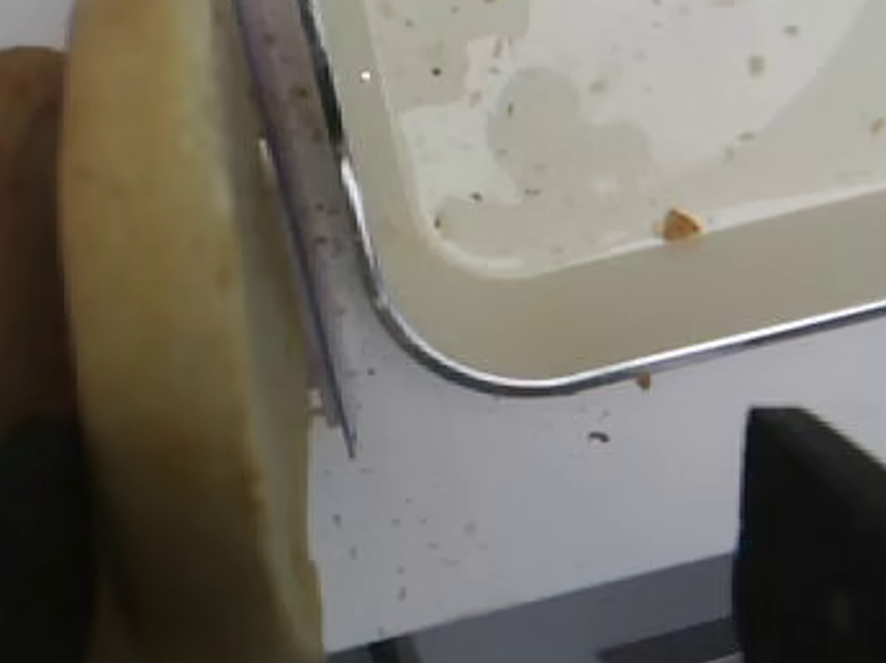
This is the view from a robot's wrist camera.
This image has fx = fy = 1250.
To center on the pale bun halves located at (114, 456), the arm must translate left.
